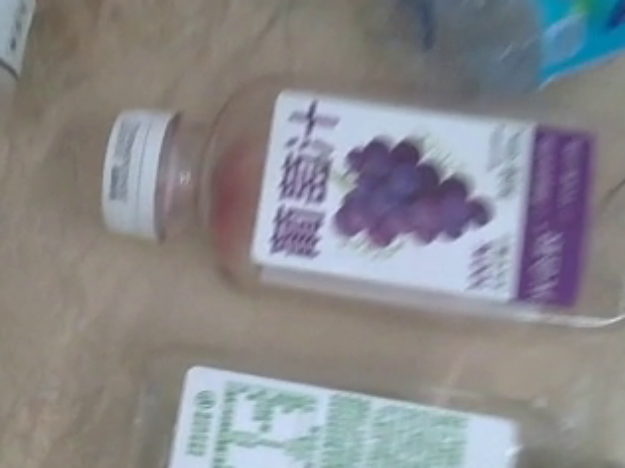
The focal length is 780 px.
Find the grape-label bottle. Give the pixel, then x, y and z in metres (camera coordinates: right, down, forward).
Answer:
(413,211), at (0.028, -0.006, 0.230)

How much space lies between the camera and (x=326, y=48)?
11.17 inches

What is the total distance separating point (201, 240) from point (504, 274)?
100 mm

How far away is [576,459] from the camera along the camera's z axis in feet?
0.846

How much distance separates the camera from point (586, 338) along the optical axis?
0.266 metres

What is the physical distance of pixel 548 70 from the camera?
24.4 centimetres

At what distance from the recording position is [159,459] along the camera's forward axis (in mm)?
248

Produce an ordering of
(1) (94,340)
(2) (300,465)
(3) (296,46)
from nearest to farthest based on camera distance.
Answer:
(2) (300,465) < (1) (94,340) < (3) (296,46)

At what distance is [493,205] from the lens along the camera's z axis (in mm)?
231

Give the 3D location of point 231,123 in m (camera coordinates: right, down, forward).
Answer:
(-0.025, -0.032, 0.233)

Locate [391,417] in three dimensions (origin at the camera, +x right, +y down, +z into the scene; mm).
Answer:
(22, 51, 216)

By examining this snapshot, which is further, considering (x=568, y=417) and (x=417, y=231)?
(x=568, y=417)

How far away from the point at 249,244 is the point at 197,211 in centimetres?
2.1

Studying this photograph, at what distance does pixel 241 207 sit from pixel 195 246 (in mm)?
44

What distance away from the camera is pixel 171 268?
10.32 inches

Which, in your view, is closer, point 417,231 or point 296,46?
point 417,231

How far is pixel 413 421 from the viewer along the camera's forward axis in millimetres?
216

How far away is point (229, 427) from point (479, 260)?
0.085m
